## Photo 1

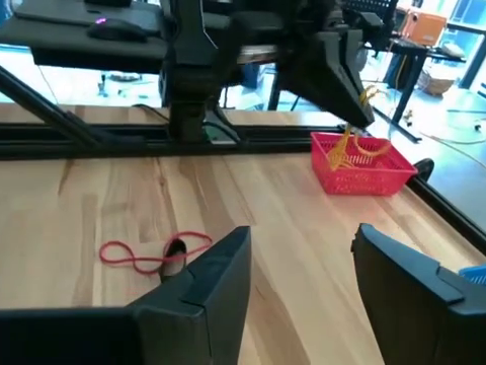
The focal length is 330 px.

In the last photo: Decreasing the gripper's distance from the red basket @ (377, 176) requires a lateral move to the right.
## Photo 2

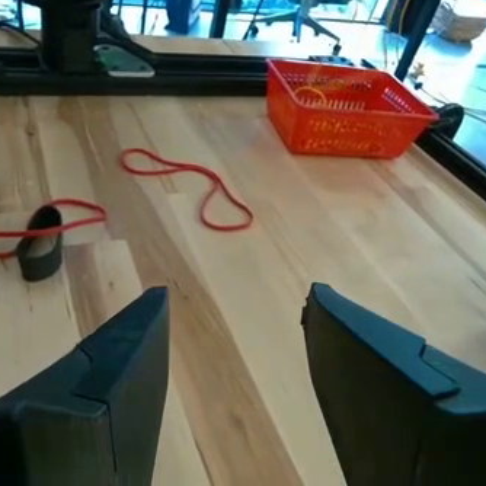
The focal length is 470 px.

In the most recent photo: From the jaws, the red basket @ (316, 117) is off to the right as seen in the photo.
